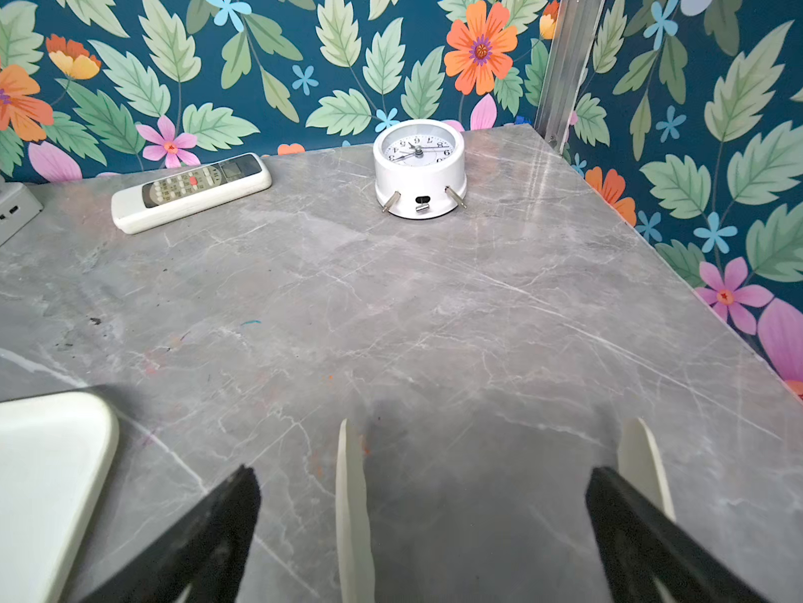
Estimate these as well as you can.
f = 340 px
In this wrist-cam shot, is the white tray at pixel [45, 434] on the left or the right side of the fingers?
The answer is left.
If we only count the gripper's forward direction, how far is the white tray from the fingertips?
Approx. 7.1 centimetres.
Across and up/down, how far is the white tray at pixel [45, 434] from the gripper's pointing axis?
Move 20.1 centimetres left and 5.9 centimetres down.
